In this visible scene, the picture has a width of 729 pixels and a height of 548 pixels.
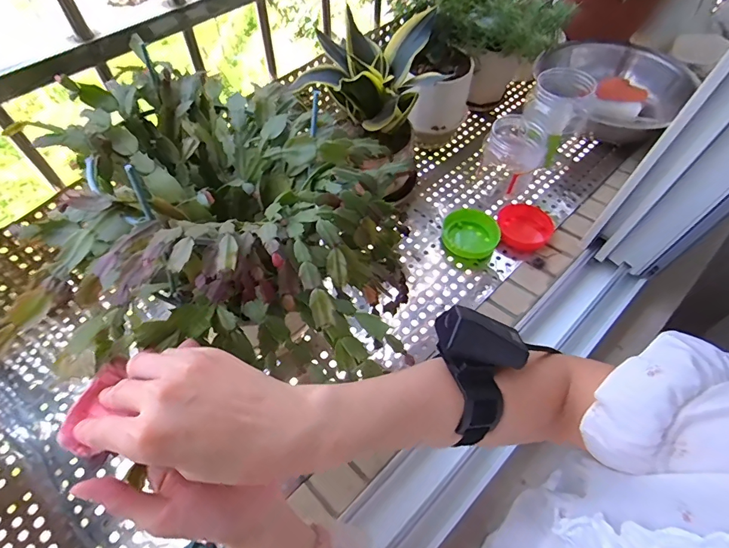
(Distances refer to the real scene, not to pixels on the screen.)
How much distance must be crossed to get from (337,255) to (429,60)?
511 mm

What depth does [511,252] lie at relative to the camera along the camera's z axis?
0.676m

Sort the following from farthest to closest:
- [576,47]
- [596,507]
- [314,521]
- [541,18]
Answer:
[576,47] > [541,18] > [314,521] > [596,507]

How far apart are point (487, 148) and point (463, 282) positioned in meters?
0.219

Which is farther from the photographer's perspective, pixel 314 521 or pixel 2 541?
pixel 2 541

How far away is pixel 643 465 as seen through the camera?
0.899 ft

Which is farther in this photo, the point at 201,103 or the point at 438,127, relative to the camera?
the point at 438,127

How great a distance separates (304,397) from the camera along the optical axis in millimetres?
264

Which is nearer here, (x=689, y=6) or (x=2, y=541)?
(x=2, y=541)

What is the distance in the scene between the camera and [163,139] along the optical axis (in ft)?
1.299

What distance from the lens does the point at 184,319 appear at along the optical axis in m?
0.353

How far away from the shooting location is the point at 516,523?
38.3cm

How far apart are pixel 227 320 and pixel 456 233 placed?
445 mm

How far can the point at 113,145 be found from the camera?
368 millimetres

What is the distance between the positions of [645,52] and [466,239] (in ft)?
2.096

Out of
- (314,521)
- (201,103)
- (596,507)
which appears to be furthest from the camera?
(201,103)

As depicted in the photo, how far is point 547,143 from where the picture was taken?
0.700 m

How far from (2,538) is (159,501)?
0.356 meters

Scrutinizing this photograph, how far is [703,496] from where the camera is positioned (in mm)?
252

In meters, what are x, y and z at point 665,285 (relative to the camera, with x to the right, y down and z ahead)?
(0.458, 0.018, 0.632)

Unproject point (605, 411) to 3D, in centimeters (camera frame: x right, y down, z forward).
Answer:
(16.3, 9.3, 28.1)

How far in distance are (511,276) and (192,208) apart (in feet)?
1.561

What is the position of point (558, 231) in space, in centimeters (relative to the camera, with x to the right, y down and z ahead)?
(32.5, -7.0, 69.5)
